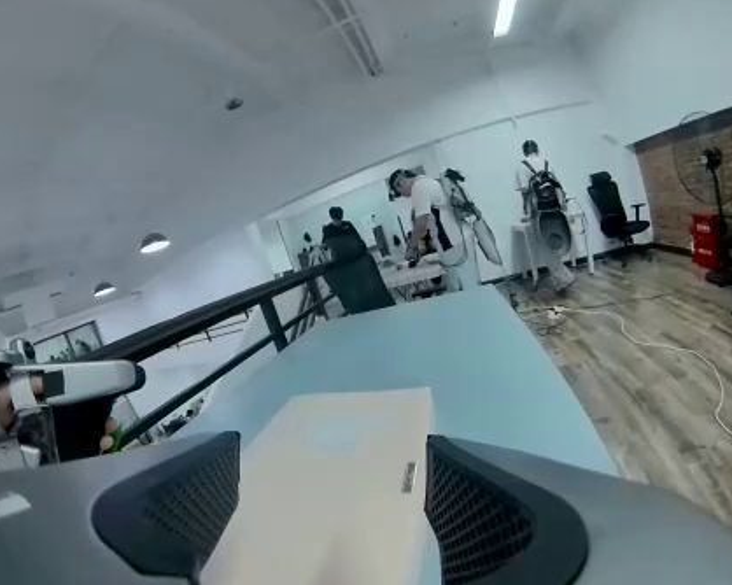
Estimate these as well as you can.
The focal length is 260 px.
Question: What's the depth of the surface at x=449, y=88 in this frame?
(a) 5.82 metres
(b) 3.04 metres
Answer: (b)

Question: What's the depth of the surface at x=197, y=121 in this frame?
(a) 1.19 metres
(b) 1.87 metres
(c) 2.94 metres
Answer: (c)

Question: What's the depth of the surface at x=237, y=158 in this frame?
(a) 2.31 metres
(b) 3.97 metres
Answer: (b)

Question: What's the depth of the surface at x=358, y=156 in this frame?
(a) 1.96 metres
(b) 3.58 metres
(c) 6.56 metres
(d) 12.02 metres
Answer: (b)

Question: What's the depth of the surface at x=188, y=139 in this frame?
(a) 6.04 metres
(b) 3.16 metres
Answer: (b)

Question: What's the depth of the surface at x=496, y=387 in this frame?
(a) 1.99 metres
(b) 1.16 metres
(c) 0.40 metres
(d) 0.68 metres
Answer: (c)

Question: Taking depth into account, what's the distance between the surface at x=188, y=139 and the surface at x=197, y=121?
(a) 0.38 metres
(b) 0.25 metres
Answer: (a)

